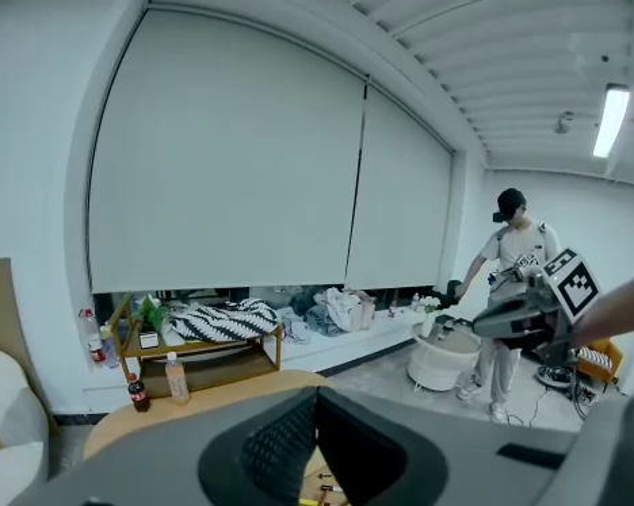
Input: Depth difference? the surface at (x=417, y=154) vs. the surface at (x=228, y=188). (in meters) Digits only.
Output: 0.95
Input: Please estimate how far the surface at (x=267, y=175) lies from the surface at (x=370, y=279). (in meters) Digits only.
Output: 1.26
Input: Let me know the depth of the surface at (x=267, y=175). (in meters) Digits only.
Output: 1.27
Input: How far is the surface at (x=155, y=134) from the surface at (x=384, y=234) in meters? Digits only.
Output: 1.88
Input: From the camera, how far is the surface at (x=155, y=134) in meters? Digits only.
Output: 0.89
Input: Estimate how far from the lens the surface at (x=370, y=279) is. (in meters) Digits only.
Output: 1.89
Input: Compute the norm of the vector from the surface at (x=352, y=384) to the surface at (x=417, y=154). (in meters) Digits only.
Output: 2.42
